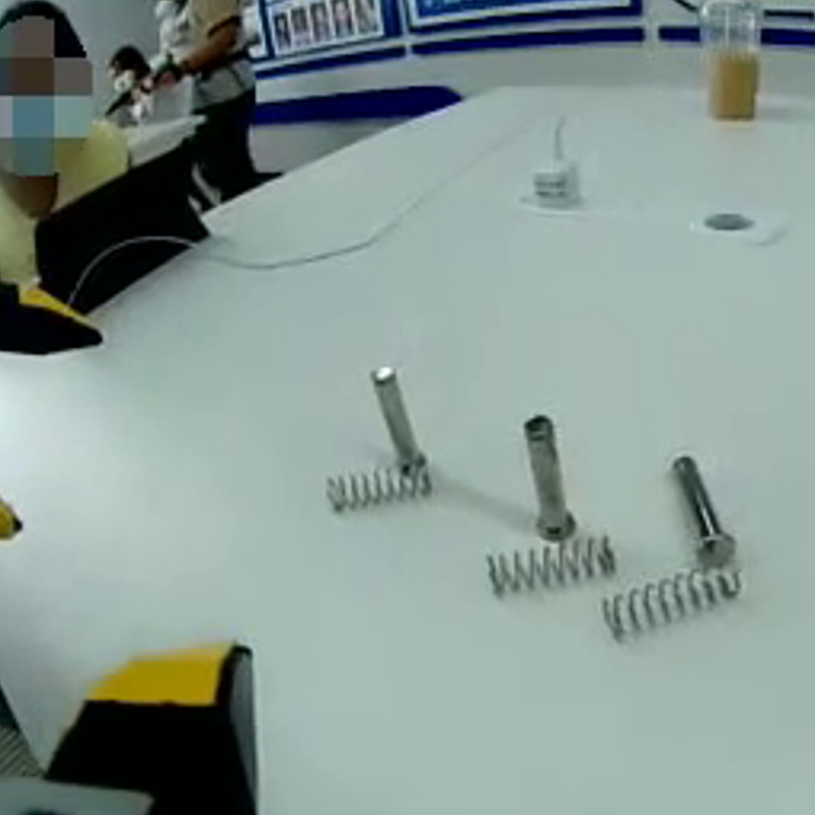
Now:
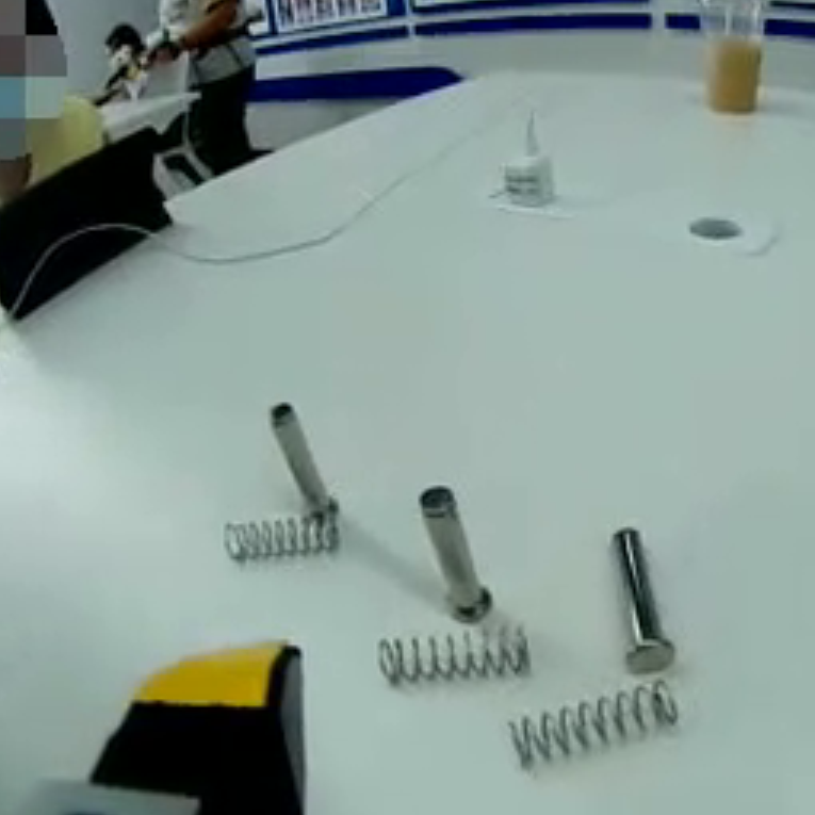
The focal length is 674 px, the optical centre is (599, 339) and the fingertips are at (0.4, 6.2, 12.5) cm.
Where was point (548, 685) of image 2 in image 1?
[632, 582]
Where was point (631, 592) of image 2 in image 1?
[693, 509]
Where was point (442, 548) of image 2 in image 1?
[538, 474]
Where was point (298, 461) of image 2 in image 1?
[395, 419]
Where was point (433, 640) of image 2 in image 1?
[532, 552]
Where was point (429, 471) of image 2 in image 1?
[520, 413]
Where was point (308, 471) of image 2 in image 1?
[403, 427]
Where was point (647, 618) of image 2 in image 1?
[711, 522]
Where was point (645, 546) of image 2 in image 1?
[700, 473]
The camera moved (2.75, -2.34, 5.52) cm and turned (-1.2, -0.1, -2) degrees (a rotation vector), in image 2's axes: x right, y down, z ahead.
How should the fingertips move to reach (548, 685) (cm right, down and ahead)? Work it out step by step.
Match in image 1: (632, 582)
Lens distortion: too large to triangulate
Depth ≈ 20.4 cm
Right of the camera ≈ -1.7 cm
Down from the camera ≈ 11.6 cm
Offset = (right, down, depth) − fingertips = (-1.7, 11.6, 20.4) − (0.4, 6.2, 12.5) = (-2.1, 5.4, 7.9) cm
Between the fingers? no
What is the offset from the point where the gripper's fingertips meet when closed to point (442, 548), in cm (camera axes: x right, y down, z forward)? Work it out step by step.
Match in image 1: (538, 474)
Lens distortion: too large to triangulate
Depth ≈ 21.0 cm
Right of the camera ≈ -5.2 cm
Down from the camera ≈ 6.9 cm
Offset = (right, down, depth) − fingertips = (-5.2, 6.9, 21.0) − (0.4, 6.2, 12.5) = (-5.6, 0.7, 8.5) cm
Between the fingers? no
